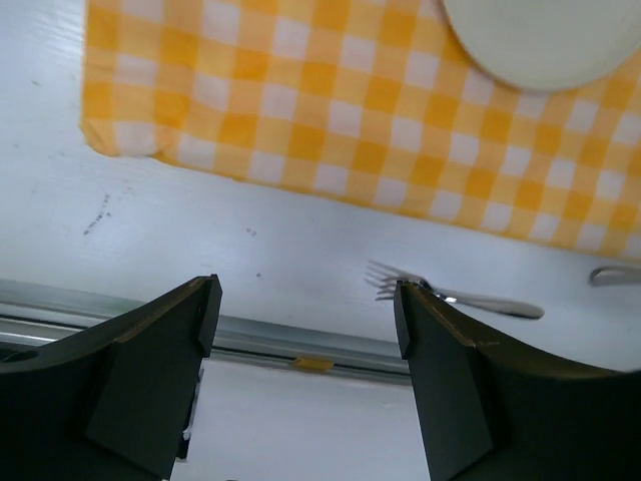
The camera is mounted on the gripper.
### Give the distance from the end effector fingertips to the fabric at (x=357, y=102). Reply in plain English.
Close to 20.3 cm.

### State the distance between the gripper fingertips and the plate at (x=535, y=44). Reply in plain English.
Roughly 29.9 cm.

